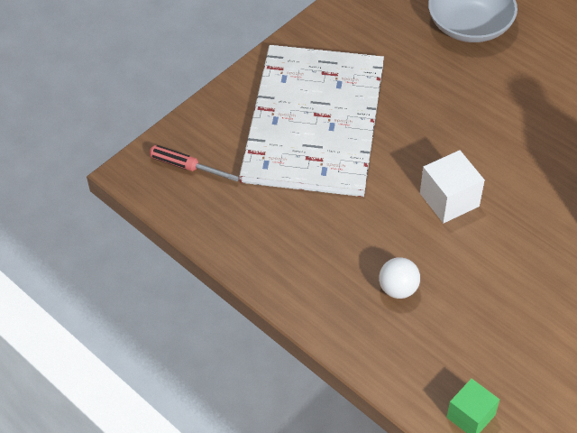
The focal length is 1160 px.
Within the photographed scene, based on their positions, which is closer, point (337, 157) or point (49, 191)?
point (337, 157)

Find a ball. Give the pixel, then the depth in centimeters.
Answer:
[399,278], 110.6 centimeters

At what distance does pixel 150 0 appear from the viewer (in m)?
2.577

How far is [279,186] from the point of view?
121.8 cm

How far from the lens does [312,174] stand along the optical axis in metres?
1.213

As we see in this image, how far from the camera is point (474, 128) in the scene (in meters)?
1.263

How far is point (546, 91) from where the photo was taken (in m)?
1.294

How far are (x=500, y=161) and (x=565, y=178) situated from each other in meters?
0.070

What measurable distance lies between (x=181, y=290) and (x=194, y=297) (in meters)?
0.029

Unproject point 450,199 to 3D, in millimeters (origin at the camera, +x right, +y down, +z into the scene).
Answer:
(162, -17, 1159)

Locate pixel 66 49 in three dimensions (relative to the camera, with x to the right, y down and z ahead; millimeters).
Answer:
(-477, -359, 2492)

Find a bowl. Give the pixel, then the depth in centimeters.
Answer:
(473, 18), 135.7 centimeters

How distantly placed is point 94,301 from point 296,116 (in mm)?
963

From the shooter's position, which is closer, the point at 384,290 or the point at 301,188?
the point at 384,290

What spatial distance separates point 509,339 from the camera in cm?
110.7

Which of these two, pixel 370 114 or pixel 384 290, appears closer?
pixel 384 290

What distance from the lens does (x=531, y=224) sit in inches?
46.71

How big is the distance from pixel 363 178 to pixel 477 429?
0.994 ft

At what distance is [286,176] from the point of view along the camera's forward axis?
3.977ft
